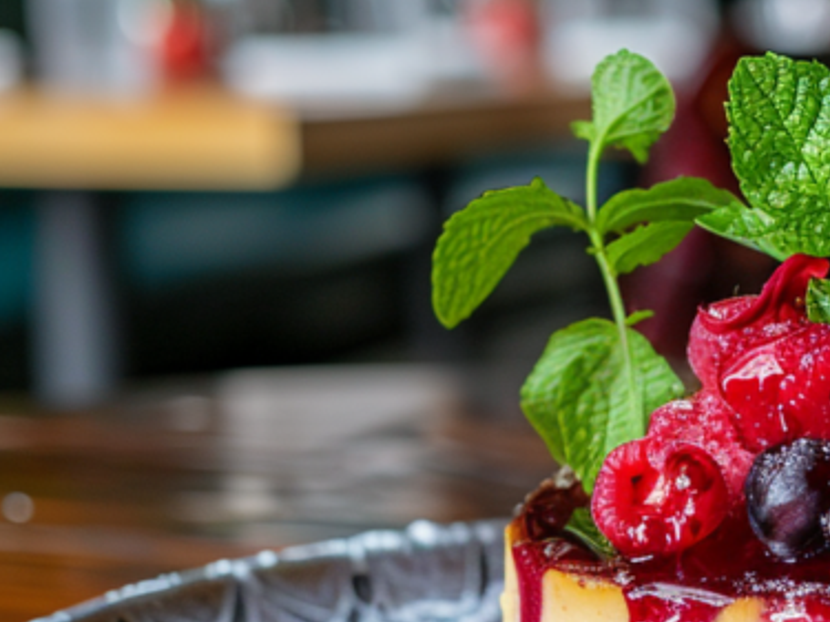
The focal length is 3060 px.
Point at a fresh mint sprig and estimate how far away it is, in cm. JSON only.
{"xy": [620, 240], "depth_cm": 42.4}
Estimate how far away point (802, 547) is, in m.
0.408
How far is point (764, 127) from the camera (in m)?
0.407
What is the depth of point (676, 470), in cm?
40.6
